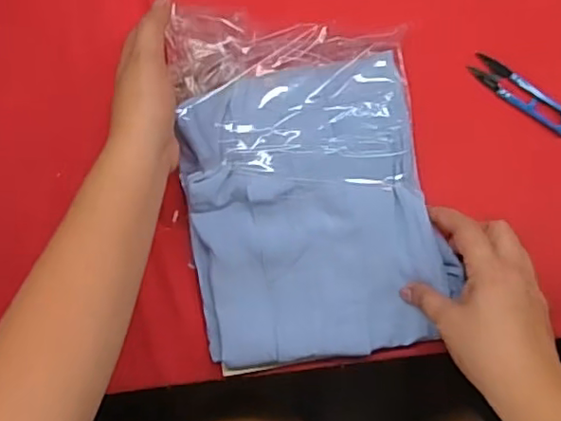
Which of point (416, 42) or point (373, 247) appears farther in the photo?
point (416, 42)

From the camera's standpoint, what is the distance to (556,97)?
564 millimetres

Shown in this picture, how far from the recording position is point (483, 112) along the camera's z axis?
0.589 meters

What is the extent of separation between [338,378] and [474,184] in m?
0.779

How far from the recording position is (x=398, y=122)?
0.527 m

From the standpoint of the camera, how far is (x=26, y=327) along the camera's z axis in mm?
358

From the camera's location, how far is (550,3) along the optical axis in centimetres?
56.1

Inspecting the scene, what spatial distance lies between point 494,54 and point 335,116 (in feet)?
0.580

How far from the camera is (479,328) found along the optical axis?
1.533ft

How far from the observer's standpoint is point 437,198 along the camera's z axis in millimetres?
622

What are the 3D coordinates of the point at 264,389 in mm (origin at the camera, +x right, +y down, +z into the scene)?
(-38, 387, 1324)

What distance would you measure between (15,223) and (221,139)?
22.3cm

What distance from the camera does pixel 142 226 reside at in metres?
0.424

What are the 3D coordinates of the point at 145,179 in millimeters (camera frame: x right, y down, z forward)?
(-98, -22, 427)

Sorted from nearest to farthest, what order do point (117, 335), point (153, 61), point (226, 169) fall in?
1. point (117, 335)
2. point (153, 61)
3. point (226, 169)

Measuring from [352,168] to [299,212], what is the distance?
58 millimetres

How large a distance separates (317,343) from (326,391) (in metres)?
0.804

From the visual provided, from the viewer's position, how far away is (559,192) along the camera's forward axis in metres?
0.572

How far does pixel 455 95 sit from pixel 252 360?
1.032 ft

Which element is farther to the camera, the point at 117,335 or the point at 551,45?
the point at 551,45

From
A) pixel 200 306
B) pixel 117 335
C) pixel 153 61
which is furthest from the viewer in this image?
pixel 200 306

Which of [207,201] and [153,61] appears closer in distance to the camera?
[153,61]

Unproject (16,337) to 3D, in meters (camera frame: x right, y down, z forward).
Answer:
(-0.161, 0.077, 0.355)
